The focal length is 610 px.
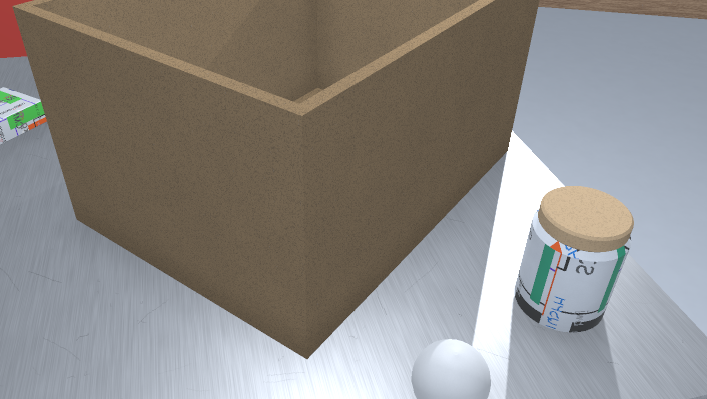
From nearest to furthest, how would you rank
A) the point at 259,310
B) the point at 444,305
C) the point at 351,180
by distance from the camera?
the point at 351,180 → the point at 259,310 → the point at 444,305

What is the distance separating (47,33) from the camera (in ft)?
1.568

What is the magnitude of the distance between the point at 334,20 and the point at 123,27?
12.11 inches

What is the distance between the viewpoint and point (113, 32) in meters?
0.563

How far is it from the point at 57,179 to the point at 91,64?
0.262 meters

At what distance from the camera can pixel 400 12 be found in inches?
28.97

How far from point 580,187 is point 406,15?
1.099ft

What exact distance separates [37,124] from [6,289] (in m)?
0.302

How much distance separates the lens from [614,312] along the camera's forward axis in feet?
1.765

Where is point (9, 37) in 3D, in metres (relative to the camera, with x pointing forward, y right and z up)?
(1.106, -0.629, 0.297)

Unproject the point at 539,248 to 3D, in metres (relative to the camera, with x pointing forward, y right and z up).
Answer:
(0.486, 0.149, -0.039)

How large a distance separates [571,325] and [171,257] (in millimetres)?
347

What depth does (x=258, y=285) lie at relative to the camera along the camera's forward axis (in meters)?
0.475

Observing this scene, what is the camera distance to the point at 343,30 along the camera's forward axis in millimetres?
798

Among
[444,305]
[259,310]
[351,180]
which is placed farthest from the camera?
[444,305]

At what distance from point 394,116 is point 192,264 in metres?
0.216

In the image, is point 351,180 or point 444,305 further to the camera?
point 444,305

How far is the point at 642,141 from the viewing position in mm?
2307

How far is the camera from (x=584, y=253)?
1.522ft

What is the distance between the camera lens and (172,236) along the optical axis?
518 mm

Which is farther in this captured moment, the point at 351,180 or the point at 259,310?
the point at 259,310

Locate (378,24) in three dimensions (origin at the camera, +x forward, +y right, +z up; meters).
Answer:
(0.762, 0.031, 0.221)
